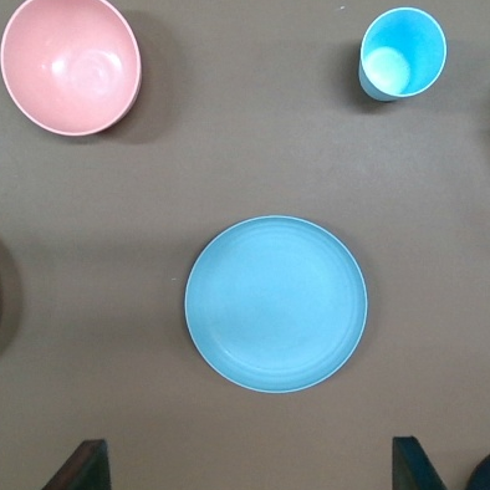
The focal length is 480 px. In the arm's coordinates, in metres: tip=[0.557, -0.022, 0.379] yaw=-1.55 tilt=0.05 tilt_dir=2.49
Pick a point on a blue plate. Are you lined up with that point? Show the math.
Blue plate: at (276, 291)
Going straight down, the gripper lands at: (281, 270)
Error right in the image ≈ -0.005 m
Error up in the image ≈ -0.024 m
Image right, in the arm's axes = (cos(yaw), sin(yaw)) = (cos(-1.55), sin(-1.55)) = (0.021, -1.000)
Image up, in the arm's axes = (-sin(yaw), cos(yaw)) = (1.000, 0.021)
Move = error right * image right + error up * image up = -0.005 * (0.021, -1.000) + (-0.024) * (1.000, 0.021) = (-0.024, 0.004) m
Goal = tip + move = (0.557, -0.022) + (-0.024, 0.004) = (0.533, -0.018) m
Length of the move = sqrt((-0.024)^2 + 0.004^2) = 0.024 m
Lined up (within 0.02 m)? 0.024 >= 0.02, so no
